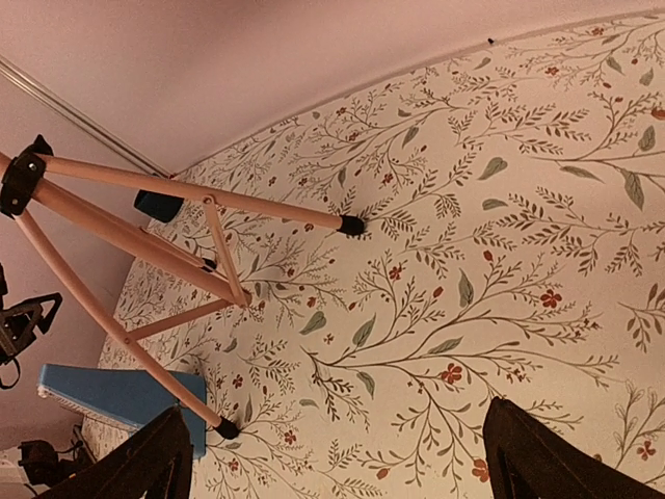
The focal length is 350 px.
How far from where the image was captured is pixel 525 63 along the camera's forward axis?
1.060 feet

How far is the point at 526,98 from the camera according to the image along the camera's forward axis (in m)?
0.304

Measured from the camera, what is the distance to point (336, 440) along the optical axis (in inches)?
10.64

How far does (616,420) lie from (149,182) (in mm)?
376

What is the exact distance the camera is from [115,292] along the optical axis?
2.682 ft

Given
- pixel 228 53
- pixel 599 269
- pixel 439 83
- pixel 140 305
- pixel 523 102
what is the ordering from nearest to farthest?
pixel 599 269, pixel 523 102, pixel 439 83, pixel 228 53, pixel 140 305

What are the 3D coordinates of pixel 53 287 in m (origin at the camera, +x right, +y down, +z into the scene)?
(-0.691, 0.099, 0.682)

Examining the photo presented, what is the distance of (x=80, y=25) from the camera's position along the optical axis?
1.548 feet

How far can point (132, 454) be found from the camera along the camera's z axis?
0.207ft

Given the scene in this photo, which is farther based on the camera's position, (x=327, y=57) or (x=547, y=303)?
(x=327, y=57)

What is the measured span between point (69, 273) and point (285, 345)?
221 mm

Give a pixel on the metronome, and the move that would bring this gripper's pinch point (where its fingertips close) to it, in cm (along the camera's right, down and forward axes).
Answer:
[109,395], offset (-24.5, 10.9, 21.5)

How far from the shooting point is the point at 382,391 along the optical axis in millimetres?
268

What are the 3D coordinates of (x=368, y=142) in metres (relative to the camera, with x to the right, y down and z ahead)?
(0.043, -0.128, 0.424)

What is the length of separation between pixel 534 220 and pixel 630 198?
0.084m

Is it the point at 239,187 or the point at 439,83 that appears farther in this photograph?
the point at 239,187

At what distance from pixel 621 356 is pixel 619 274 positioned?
0.057 meters

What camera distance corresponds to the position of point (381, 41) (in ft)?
1.441
